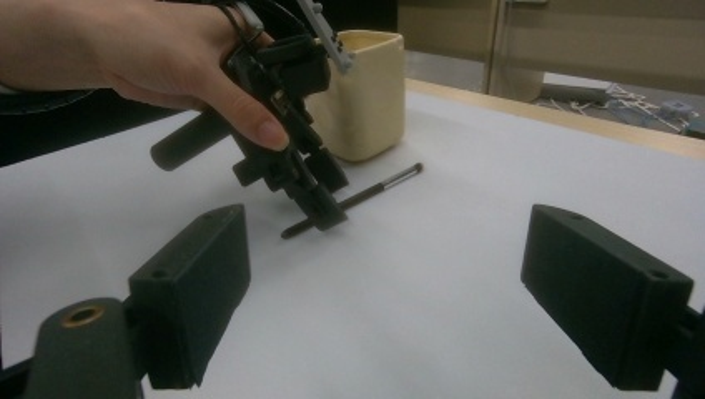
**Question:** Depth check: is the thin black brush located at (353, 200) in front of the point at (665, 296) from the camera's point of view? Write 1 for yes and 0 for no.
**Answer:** 0

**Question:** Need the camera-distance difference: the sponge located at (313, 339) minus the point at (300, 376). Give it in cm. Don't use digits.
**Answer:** not in this picture

